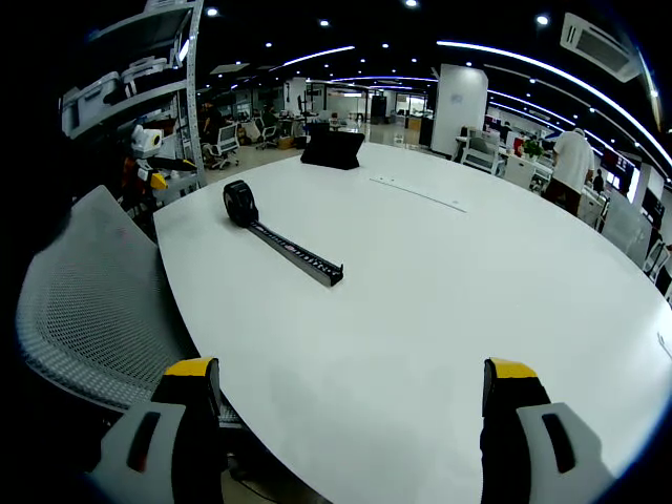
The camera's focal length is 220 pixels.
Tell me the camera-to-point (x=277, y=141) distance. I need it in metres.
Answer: 4.10
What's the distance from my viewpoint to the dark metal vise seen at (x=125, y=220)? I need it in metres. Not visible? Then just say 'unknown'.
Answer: unknown
